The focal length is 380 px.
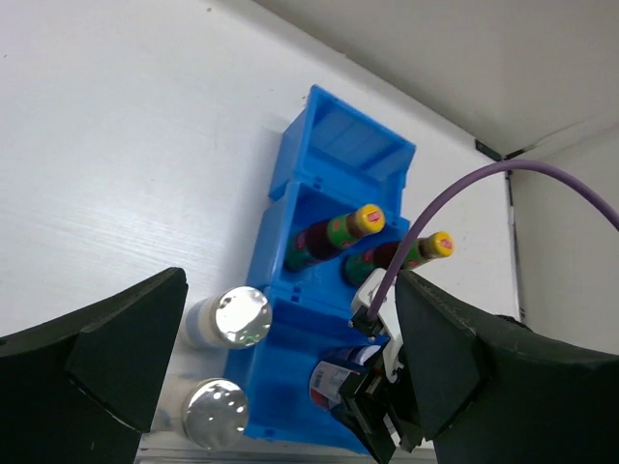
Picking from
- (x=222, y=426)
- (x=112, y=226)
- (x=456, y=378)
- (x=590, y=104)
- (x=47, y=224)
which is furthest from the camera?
(x=590, y=104)

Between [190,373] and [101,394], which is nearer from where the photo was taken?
[101,394]

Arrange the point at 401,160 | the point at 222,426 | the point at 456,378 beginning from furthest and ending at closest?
the point at 401,160 > the point at 222,426 > the point at 456,378

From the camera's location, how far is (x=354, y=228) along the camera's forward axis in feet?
1.394

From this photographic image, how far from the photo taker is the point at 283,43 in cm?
68.3

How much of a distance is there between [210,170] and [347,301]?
290 millimetres

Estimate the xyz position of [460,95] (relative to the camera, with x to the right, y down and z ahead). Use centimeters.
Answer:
(35.8, -31.7, 85.1)

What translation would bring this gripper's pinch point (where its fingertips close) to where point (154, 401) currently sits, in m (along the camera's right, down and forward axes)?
(-0.043, 0.037, -0.027)

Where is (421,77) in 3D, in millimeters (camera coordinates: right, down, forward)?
(258, -342, 818)

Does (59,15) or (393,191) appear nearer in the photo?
(59,15)

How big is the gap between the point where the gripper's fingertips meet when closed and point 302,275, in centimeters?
42.7

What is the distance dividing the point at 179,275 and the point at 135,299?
0.039 metres

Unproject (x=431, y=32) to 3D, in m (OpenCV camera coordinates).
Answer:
(0.247, -0.388, 0.717)

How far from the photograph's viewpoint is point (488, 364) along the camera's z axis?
0.239 ft

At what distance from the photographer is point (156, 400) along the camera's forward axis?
0.409 ft

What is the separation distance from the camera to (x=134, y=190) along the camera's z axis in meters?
0.482

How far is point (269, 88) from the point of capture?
25.18 inches

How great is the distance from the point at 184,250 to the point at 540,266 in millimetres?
859

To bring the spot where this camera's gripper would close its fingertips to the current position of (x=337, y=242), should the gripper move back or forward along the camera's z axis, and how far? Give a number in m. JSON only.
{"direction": "forward", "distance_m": 0.302}

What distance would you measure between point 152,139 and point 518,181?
0.965 meters

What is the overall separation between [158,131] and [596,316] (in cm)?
91.9

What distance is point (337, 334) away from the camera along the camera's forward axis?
21.59 inches

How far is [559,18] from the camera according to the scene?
26.17 inches

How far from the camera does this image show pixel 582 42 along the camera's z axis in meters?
0.698

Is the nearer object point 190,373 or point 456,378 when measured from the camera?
point 456,378

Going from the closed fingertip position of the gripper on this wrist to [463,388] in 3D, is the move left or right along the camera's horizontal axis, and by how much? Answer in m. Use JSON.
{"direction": "right", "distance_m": 0.041}

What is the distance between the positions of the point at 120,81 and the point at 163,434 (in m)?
0.452
